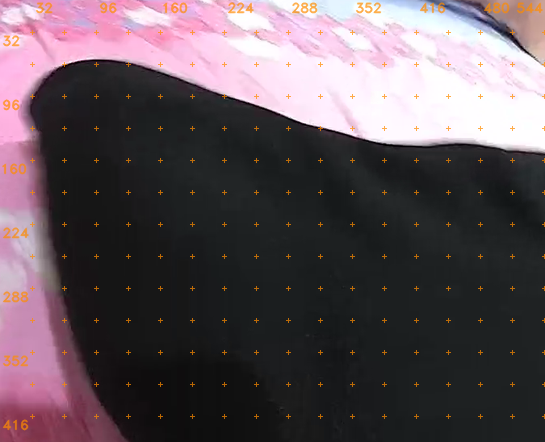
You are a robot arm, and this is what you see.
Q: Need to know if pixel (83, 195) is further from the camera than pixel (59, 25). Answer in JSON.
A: {"answer": false}
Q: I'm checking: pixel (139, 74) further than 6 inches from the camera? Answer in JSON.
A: {"answer": true}
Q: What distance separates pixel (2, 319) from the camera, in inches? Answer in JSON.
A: {"answer_in": 6.8}
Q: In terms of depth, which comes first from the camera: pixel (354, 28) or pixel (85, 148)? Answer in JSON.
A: {"answer": "pixel (85, 148)"}
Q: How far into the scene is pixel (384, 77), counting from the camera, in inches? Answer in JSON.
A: {"answer_in": 16.7}
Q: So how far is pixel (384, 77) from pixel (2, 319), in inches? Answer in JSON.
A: {"answer_in": 14.2}
